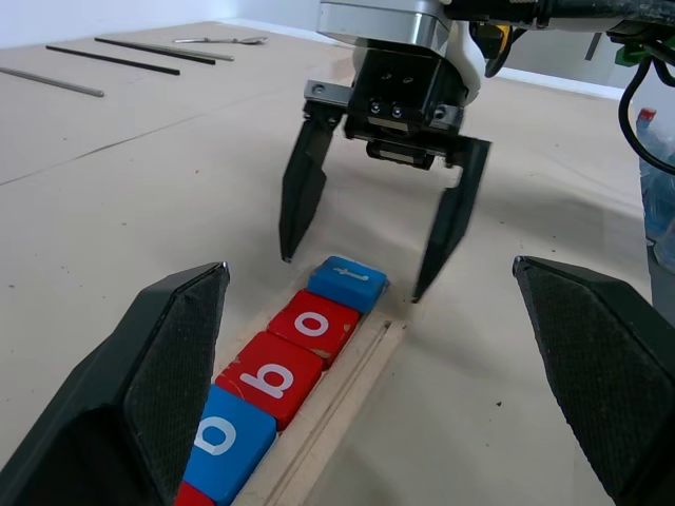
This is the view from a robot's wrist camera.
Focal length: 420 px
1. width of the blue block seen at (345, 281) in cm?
From the image, the width of the blue block seen at (345, 281) is estimated at 3.1 centimetres.
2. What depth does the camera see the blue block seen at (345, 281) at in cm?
The range from the camera to the blue block seen at (345, 281) is 19.1 centimetres.
